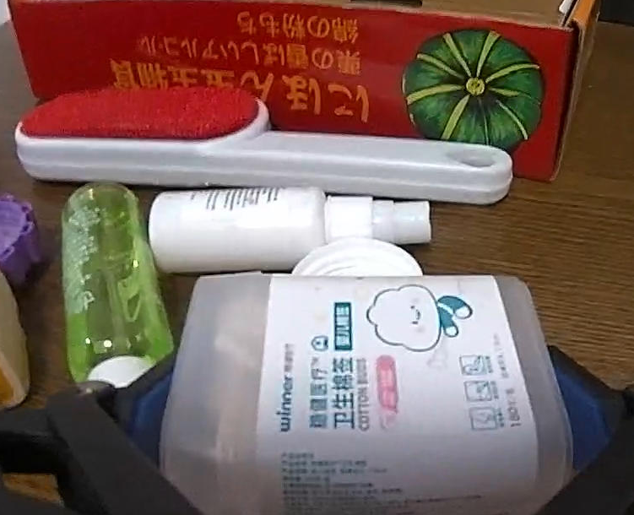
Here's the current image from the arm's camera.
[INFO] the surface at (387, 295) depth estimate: 13.5 centimetres
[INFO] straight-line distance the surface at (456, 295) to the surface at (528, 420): 3.5 centimetres
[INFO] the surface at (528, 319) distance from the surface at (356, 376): 4.0 centimetres
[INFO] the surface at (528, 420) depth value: 10.9 centimetres
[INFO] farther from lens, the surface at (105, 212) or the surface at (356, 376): the surface at (105, 212)
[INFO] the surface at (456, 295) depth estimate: 13.5 centimetres
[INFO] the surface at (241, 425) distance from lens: 11.1 centimetres
